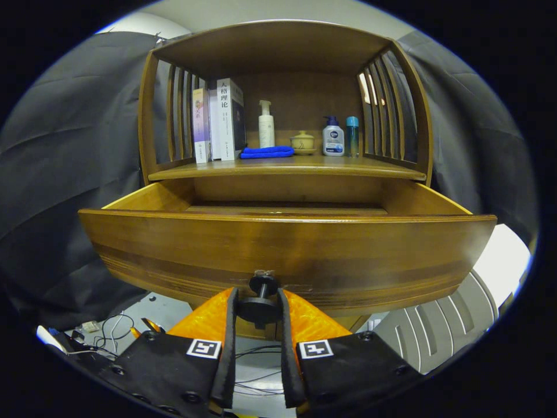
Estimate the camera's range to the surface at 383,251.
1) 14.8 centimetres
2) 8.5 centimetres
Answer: 1
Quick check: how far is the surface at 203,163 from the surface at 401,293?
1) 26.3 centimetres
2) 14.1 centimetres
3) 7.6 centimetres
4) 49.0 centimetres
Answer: 4
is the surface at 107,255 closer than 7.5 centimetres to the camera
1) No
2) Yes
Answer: 1
